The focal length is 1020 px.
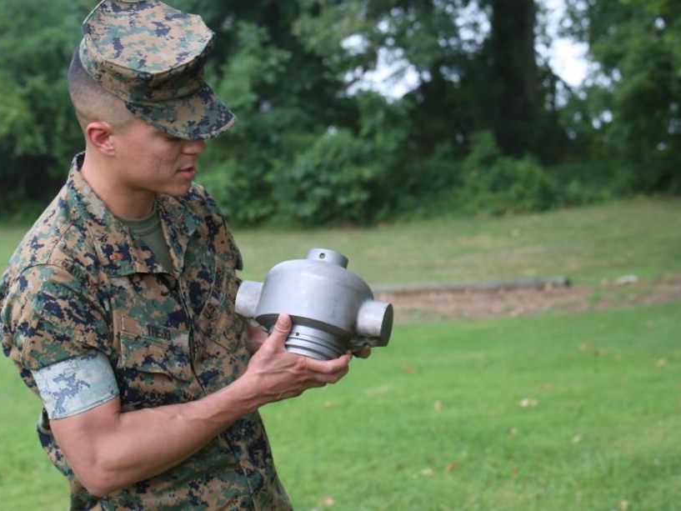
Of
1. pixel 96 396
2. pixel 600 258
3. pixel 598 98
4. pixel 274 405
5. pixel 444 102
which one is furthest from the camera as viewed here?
pixel 444 102

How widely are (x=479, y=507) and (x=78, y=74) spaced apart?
3.57 meters

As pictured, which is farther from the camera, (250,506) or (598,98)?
(598,98)

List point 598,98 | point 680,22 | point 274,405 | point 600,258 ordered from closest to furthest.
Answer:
1. point 274,405
2. point 680,22
3. point 600,258
4. point 598,98

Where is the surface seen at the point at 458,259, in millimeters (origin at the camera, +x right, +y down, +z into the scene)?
(2035, 72, 17621)

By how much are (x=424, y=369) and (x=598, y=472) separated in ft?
11.2

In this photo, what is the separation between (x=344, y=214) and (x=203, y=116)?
21.7 metres

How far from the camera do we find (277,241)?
72.0 feet

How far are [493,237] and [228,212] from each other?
7517 millimetres

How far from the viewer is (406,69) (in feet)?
79.0

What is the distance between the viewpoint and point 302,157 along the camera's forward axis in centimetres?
2401

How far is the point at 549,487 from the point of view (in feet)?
17.9

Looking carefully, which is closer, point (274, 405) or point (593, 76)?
point (274, 405)

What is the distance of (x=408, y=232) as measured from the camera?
71.9ft

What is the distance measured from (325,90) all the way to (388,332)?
24.3m

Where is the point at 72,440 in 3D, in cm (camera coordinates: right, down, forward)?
(-61, 42, 233)

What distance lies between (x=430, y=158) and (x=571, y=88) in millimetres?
4460

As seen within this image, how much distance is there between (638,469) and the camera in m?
5.61

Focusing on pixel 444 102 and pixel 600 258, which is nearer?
pixel 600 258

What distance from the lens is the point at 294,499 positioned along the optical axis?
5.51 m

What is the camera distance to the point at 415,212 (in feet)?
79.6

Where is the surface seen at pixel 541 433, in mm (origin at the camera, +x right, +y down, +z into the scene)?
(1252, 1107, 6391)

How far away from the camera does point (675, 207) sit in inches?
844
